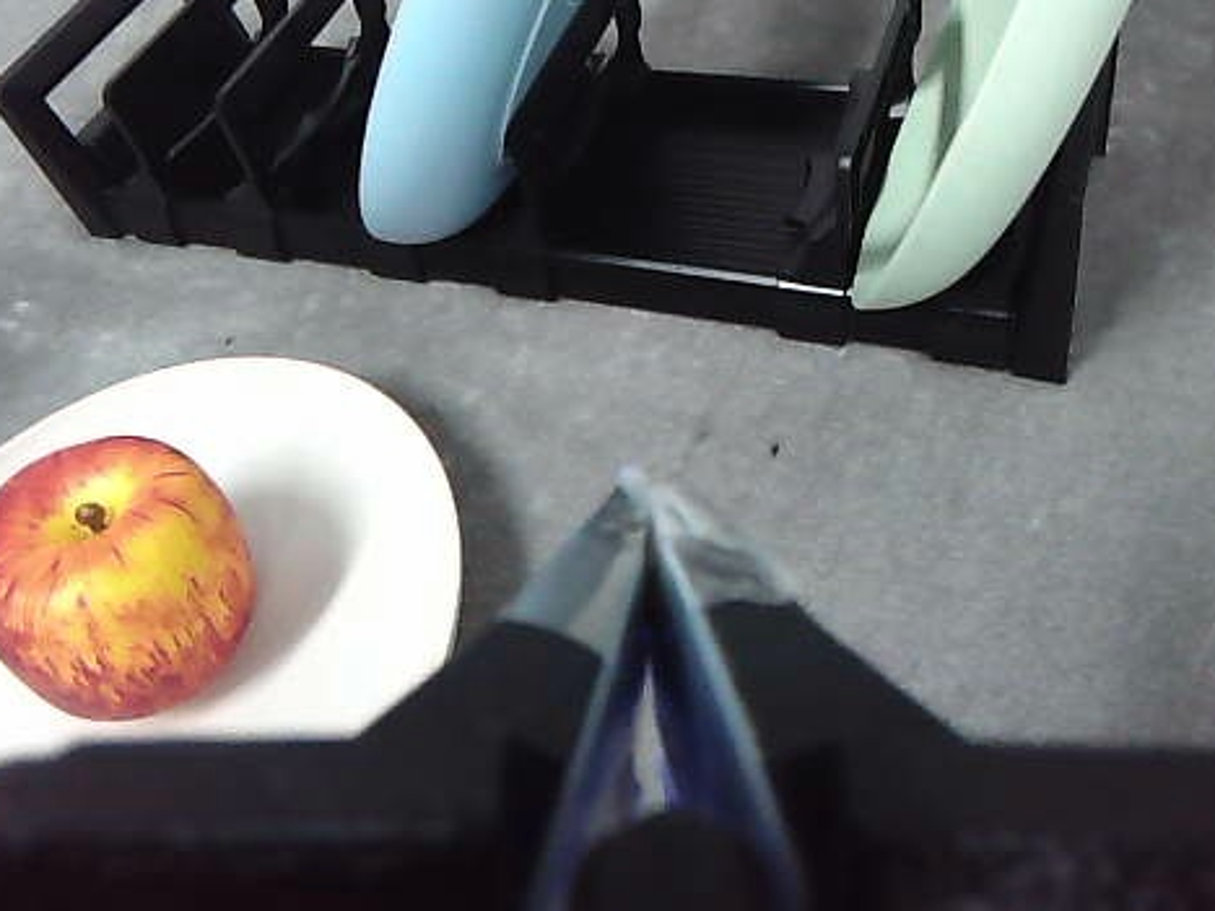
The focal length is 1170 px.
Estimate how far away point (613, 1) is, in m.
0.435
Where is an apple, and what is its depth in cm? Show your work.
Pixel: (107, 574)
Opposite edges: (14, 477), (212, 675)
Span in pixels = sqrt((212 - 14)^2 + (675 - 477)^2) = 280 px
Real span: about 7.7 cm
Distance = focal length * real span / span in pixels = 1170 * 7.7 / 280 = 32.2 cm
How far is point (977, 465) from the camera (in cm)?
34.8
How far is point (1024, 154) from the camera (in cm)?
26.3
